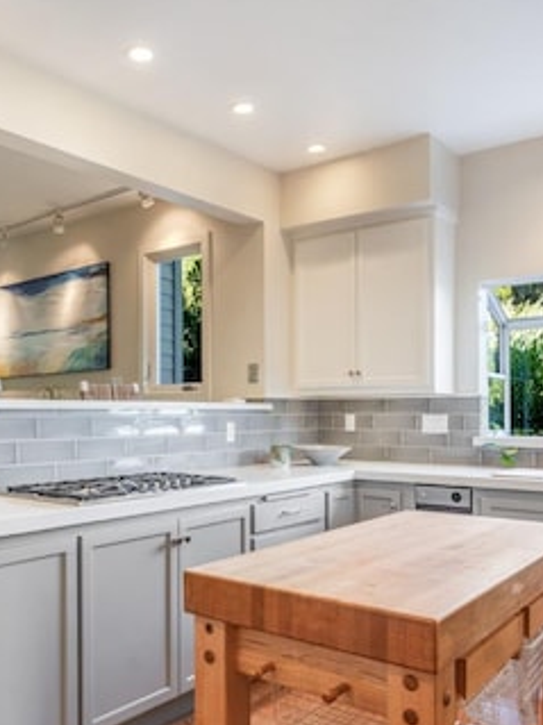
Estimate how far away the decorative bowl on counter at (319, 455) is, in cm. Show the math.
Edge pixels: (294, 450), (351, 450)
Physical size ~ 32.2 cm
Size in pixels = 351 - 294 = 57 px
Focal length ~ 690 px
Distance = focal length * physical size / size in pixels = 690 * 32.2 / 57 = 389.8 cm
